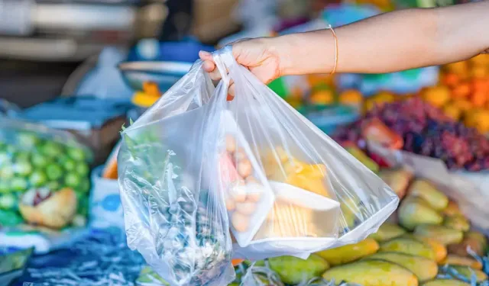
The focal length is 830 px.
far object the orange fruit seen at 436,95 vs the gold bracelet seen at 335,49: The orange fruit.
pixel 231,108 distance to camera: 44.2 inches.
depth gap pixel 479,177 vs pixel 183,168: 19.7 inches.
depth of pixel 165,141: 44.3 inches.
the orange fruit seen at 436,95 distance from pixel 183,168: 46.2 inches.
